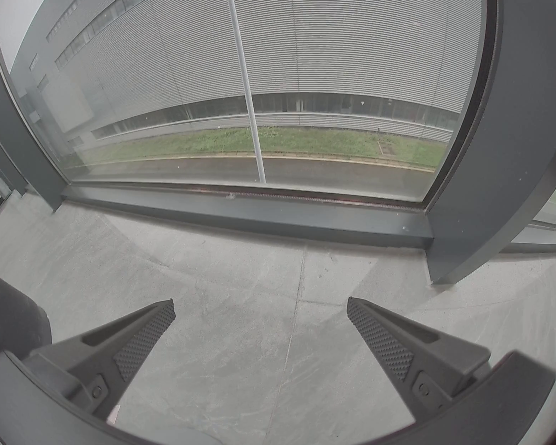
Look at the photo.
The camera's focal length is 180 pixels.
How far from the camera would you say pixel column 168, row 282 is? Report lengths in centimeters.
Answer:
Depth: 33.8 cm.
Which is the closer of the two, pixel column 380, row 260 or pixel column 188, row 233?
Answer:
Going with pixel column 380, row 260.
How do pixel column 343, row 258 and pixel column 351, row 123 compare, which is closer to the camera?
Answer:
Closer: pixel column 351, row 123
